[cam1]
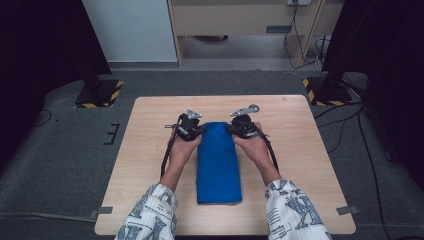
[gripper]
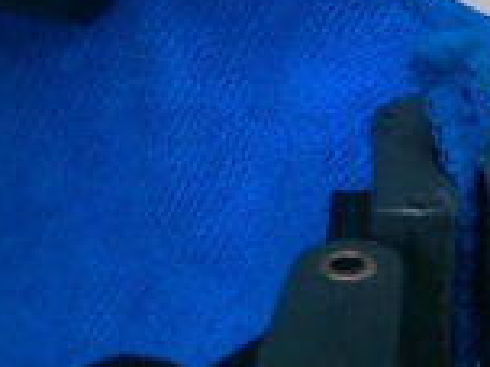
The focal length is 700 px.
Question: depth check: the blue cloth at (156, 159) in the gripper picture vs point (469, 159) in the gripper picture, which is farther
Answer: the blue cloth at (156, 159) in the gripper picture

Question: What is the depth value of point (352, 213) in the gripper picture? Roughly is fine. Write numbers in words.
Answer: nine centimetres

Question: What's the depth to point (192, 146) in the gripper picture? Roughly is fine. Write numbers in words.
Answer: thirteen centimetres

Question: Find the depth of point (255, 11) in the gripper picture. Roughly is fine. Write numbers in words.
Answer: twelve centimetres

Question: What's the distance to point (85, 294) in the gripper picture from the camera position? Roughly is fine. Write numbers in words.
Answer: sixteen centimetres

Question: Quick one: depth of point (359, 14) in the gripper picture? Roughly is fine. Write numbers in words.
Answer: eleven centimetres

